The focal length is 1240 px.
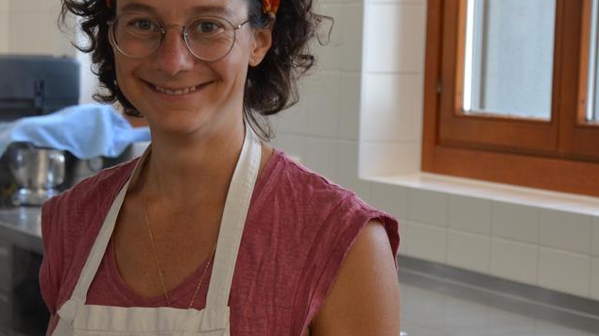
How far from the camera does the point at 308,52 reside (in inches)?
59.9

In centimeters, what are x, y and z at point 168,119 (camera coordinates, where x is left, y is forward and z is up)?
(13, 127, 5)

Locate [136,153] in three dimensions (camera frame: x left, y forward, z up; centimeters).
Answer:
(52, 396, 5)

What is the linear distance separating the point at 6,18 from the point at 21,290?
1.94 m

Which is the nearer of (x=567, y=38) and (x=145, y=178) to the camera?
(x=145, y=178)

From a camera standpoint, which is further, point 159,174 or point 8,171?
point 8,171

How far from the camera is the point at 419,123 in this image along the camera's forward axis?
3284 millimetres

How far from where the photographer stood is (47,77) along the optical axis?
4266 millimetres

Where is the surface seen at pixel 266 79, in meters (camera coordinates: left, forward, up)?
(0.04, 1.46, 0.10)

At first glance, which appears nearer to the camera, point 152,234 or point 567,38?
point 152,234

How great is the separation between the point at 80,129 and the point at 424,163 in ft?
3.94

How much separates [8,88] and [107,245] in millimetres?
2927

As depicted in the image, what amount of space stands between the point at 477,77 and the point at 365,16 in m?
0.32

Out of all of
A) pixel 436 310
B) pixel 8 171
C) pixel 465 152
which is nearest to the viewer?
pixel 436 310

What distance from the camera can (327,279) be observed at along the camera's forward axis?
1.24 meters

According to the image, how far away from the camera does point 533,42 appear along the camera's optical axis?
9.81 feet

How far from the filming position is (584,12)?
280cm

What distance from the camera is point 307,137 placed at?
340 centimetres

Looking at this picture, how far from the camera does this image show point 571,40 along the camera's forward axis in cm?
283

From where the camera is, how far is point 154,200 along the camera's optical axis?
1.39 metres

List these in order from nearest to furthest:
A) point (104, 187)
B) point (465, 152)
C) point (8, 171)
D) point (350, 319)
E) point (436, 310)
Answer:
point (350, 319) < point (104, 187) < point (436, 310) < point (465, 152) < point (8, 171)

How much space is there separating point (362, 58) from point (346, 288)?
1975 millimetres

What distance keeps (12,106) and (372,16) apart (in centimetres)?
159
